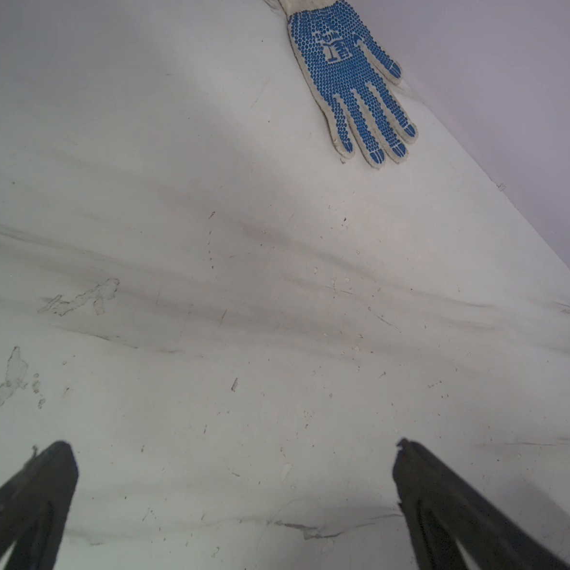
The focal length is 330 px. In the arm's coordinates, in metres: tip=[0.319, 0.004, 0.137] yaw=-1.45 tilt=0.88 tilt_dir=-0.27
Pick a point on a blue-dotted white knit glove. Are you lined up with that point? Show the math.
Blue-dotted white knit glove: at (336, 48)
Spot straight below the gripper: (159, 425)
Error right in the picture: about 0.158 m
Error up in the picture: about 0.344 m
Picture right, in the arm's axes = (cos(yaw), sin(yaw)) = (cos(-1.45), sin(-1.45)) = (0.121, -0.993)
Picture up, in the arm's axes = (-sin(yaw), cos(yaw)) = (0.993, 0.121)
Move = error right * picture right + error up * picture up = 0.158 * (0.121, -0.993) + 0.344 * (0.993, 0.121) = (0.361, -0.115) m
Goal = tip + move = (0.319, 0.004) + (0.361, -0.115) = (0.680, -0.111) m
Distance to move = sqrt(0.361^2 + (-0.115)^2) = 0.379 m
Lined up (within 0.02 m)? 0.379 >= 0.02, so no
